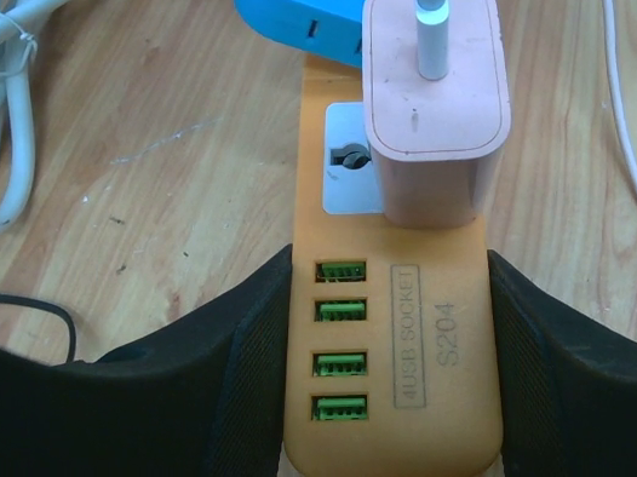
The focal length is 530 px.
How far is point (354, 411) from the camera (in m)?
0.117
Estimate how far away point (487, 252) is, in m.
0.136
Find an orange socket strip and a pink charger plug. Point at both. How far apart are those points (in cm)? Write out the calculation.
Orange socket strip: pixel (396, 380), depth ≈ 11.7 cm
Pink charger plug: pixel (434, 126), depth ≈ 9.5 cm
Offset across the image ≈ 5.5 cm
Depth offset = 11.7 - 9.5 = 2.2 cm
Straight-line distance = √(offset across the image² + depth offset²) = √(5.5² + 2.2²) = 5.9 cm
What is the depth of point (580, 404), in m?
0.068
